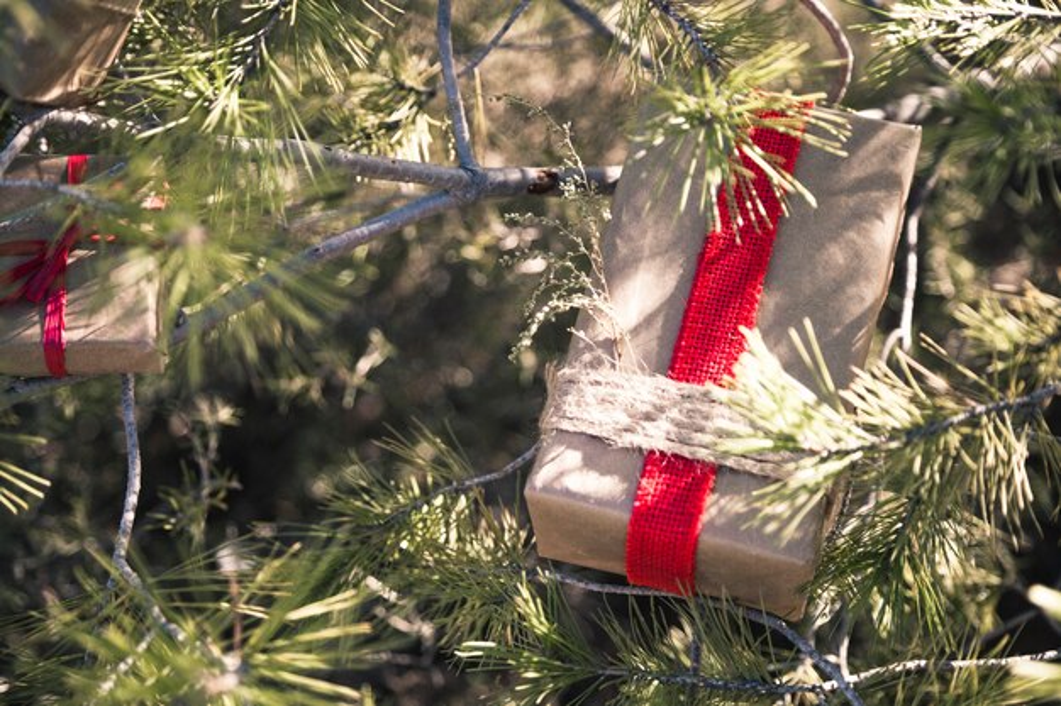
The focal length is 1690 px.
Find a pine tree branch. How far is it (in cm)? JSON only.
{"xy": [712, 683], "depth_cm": 68.1}
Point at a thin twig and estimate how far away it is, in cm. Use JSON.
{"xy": [434, 171], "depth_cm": 73.9}
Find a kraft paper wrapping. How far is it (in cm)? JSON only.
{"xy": [651, 312], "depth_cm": 70.4}
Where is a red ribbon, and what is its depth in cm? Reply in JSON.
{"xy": [707, 364], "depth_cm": 68.8}
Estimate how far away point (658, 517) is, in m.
0.666
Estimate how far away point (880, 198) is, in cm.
68.5
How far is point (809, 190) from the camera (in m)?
0.695
